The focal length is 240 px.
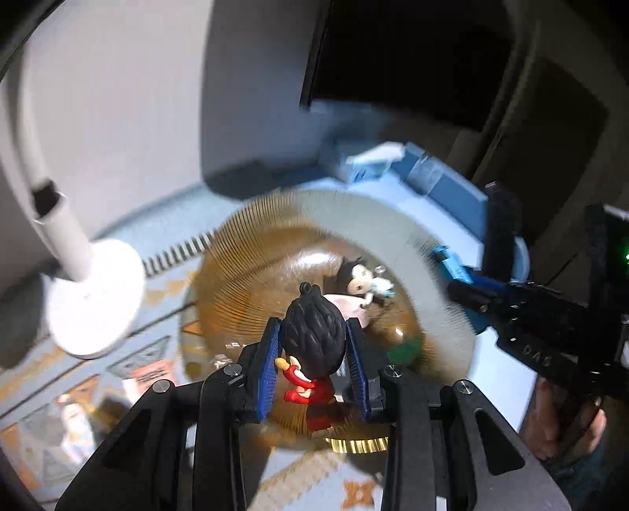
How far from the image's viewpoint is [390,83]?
0.264 m

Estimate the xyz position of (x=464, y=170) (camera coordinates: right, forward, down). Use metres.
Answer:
(1.039, 1.322, -0.626)

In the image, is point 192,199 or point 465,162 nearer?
point 192,199

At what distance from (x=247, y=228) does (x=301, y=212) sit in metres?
0.074

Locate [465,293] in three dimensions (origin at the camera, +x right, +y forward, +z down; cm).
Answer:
(11.5, 15.4, 2.4)

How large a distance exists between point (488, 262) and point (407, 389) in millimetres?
278

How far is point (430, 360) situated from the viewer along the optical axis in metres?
0.213

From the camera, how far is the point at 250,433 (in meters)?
0.165

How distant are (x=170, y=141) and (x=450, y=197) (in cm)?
51.7

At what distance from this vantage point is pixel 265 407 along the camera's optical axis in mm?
72

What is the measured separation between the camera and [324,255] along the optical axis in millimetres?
291

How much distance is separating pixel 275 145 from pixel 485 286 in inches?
14.34

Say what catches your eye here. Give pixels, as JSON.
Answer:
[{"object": "white desk lamp", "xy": [75, 252]}]

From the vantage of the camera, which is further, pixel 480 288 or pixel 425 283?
pixel 425 283

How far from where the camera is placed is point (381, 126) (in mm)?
505

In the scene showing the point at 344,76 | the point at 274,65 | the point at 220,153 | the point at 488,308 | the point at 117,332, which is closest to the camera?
the point at 488,308

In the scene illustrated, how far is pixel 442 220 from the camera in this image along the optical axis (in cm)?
43.7

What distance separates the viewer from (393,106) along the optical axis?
12.11 inches
